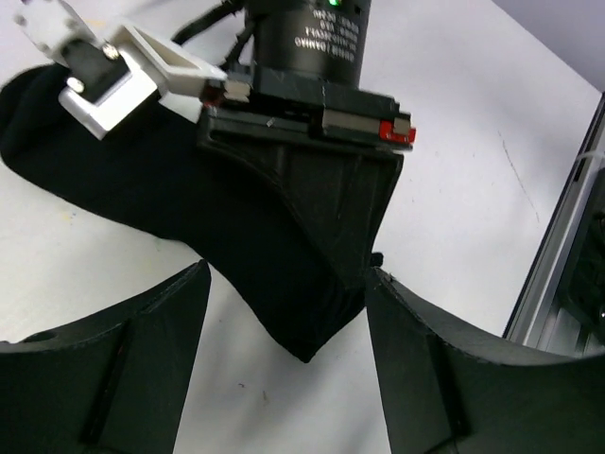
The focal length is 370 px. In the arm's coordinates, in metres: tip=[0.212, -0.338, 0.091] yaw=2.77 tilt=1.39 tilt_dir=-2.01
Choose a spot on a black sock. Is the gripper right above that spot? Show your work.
Black sock: at (156, 184)
Where the gripper would land: (248, 319)
Error right in the image ~ -0.065 m
Error up in the image ~ 0.075 m
Image right, in the arm's axes = (cos(yaw), sin(yaw)) = (cos(2.77), sin(2.77)) = (-0.932, 0.363)
Image up, in the arm's axes = (-sin(yaw), cos(yaw)) = (-0.363, -0.932)
Move = error right * image right + error up * image up = -0.065 * (-0.932, 0.363) + 0.075 * (-0.363, -0.932) = (0.033, -0.093) m
Target = tip + move = (0.212, -0.338) + (0.033, -0.093) = (0.245, -0.431) m
Distance to move = sqrt(0.033**2 + (-0.093)**2) = 0.099 m
Lined up (within 0.02 m)? 0.099 >= 0.02, so no
